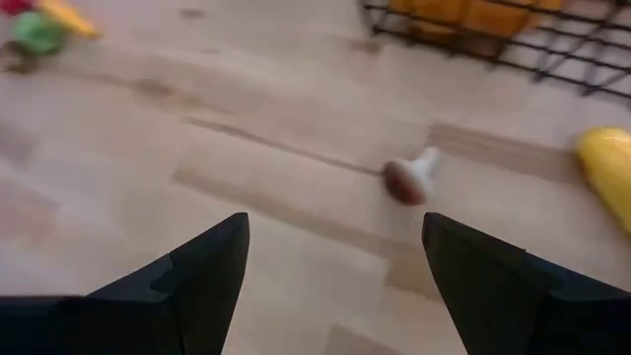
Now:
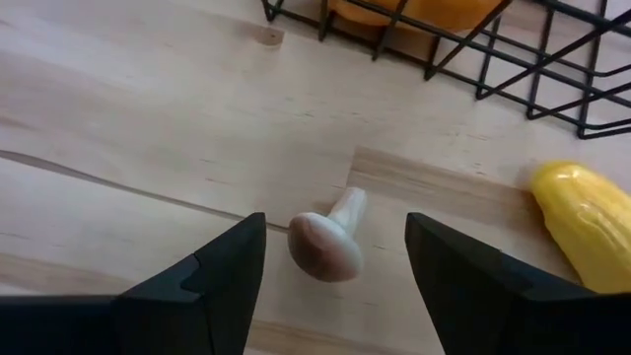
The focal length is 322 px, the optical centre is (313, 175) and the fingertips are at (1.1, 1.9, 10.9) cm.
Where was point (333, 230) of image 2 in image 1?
[412, 171]
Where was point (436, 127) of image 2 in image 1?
[497, 105]
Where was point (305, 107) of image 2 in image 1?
[396, 94]
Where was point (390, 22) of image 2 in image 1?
[455, 31]
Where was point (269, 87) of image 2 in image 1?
[371, 82]
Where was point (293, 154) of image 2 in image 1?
[386, 124]
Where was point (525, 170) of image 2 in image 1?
[574, 136]
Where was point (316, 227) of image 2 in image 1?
[401, 167]
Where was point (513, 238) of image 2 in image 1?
[560, 189]
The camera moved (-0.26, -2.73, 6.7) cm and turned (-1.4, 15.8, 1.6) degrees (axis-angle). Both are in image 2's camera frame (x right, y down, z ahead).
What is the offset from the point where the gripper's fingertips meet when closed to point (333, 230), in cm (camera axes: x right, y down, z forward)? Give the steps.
In image 1: (412, 171)
Lens distortion: small
Corrected for the turn = (412, 171) rotated by (1.4, -15.8, -1.6) degrees = (320, 162)
Disparity in y = 162 - 230 = -68 px
Pixels from centre = 162 - 175 = -13 px
Depth = (focal length * move down - pixels from centre * move ahead) / disparity = (322 * (-2.73) - (-13) * 6.7) / (-68) = (-879.06 - (-87.1)) / (-68) = -791.96 / (-68) = 11.6 cm
Right of the camera = (x - centre x) * depth / focal length = (333 - 313) * 11.6 / 322 = 0.7 cm
Down from the camera = (y - centre y) * depth / focal length = (230 - 175) * 11.6 / 322 = 2.0 cm
Offset = (right, down, depth) - fingertips = (0.7, 2.0, 11.6) - (1.1, 1.9, 10.9) = (-0.4, 0.1, 0.7) cm
Between the fingers? maybe
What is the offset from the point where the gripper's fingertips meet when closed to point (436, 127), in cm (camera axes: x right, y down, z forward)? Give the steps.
In image 1: (497, 105)
Lens distortion: small
Corrected for the turn = (497, 105) rotated by (1.4, -15.8, -1.6) degrees = (392, 101)
Disparity in x = 392 - 436 = -44 px
Pixels from centre = 392 - 313 = 79 px
Depth = (focal length * move right - pixels from centre * move ahead) / disparity = (322 * (-0.26) - 79 * 6.7) / (-44) = (-83.72 - 529.3) / (-44) = -613.02 / (-44) = 13.9 cm
Right of the camera = (x - centre x) * depth / focal length = (436 - 313) * 13.9 / 322 = 5.3 cm
Down from the camera = (y - centre y) * depth / focal length = (127 - 175) * 13.9 / 322 = -2.1 cm
Offset = (right, down, depth) - fingertips = (5.3, -2.1, 13.9) - (1.1, 1.9, 10.9) = (4.2, -4.0, 3.0) cm
Between the fingers? no
